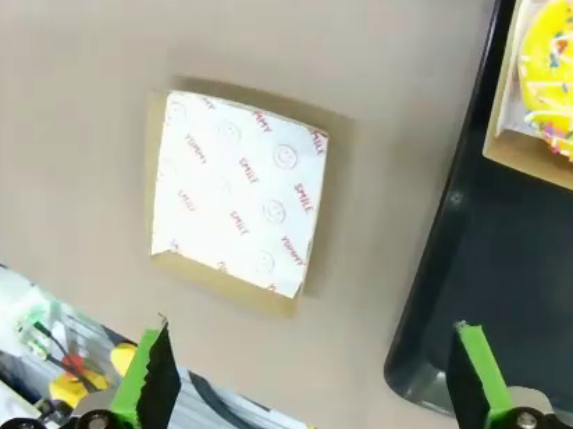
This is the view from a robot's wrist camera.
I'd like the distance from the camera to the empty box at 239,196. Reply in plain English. About 355 mm.
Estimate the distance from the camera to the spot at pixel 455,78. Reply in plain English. Approximately 266 mm.
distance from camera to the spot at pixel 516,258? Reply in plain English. Somewhere near 291 mm.
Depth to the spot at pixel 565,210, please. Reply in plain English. I'd say 266 mm.
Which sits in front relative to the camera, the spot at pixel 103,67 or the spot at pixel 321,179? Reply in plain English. The closer one is the spot at pixel 321,179.
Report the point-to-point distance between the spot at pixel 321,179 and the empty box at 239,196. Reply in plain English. Best guess: 66 mm.
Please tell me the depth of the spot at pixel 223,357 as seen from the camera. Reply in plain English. Around 446 mm.
